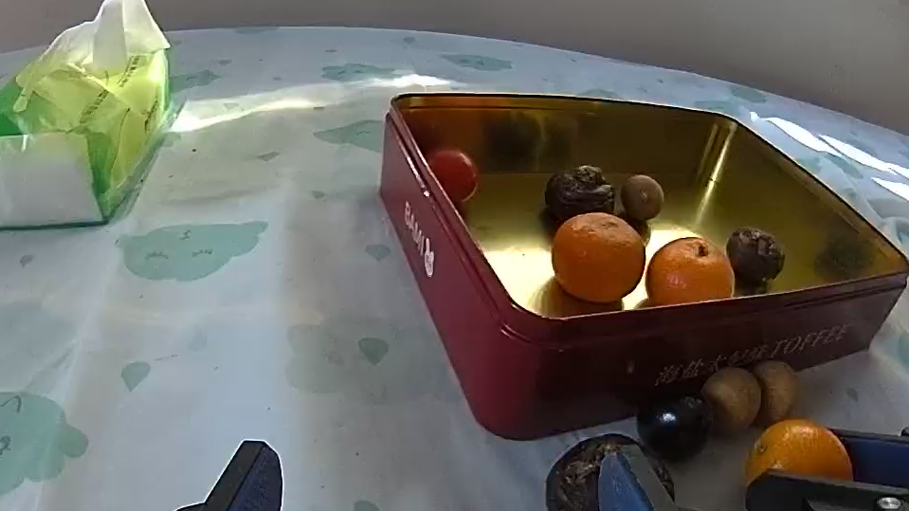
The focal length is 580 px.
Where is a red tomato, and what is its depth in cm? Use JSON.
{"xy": [453, 167], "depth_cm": 28.3}
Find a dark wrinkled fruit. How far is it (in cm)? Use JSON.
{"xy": [574, 475], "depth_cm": 15.6}
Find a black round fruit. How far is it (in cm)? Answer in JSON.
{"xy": [674, 428], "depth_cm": 17.8}
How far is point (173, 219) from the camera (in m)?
0.261
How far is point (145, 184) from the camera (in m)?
0.284
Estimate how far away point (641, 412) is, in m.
0.189
